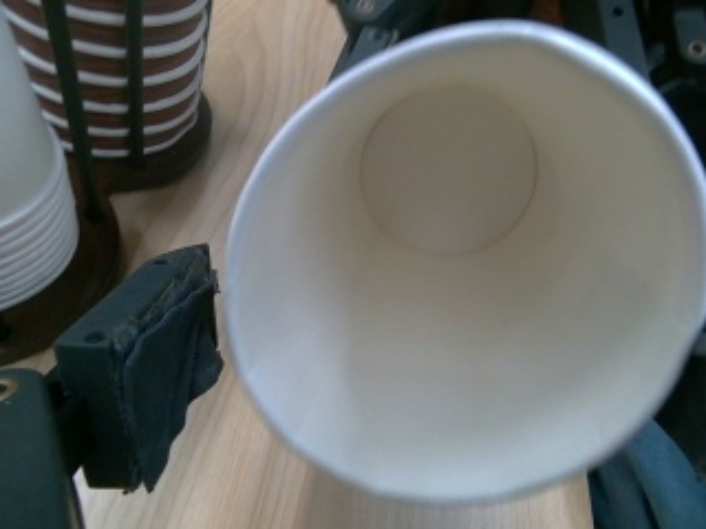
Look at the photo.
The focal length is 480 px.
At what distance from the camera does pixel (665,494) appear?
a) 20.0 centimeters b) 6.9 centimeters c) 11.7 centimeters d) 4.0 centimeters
a)

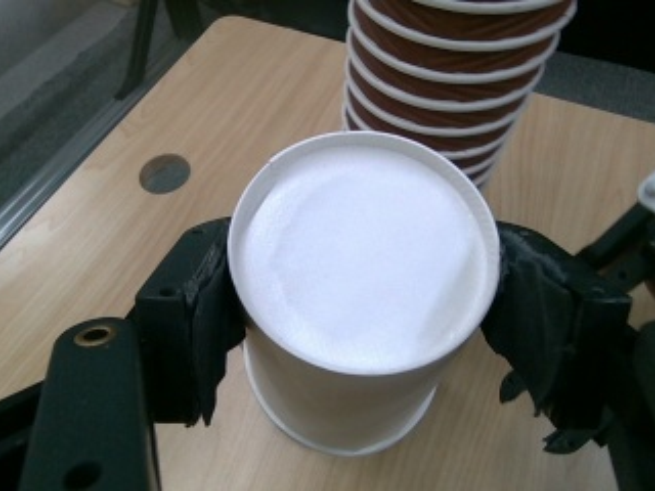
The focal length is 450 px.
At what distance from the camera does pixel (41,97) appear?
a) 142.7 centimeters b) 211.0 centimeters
a)

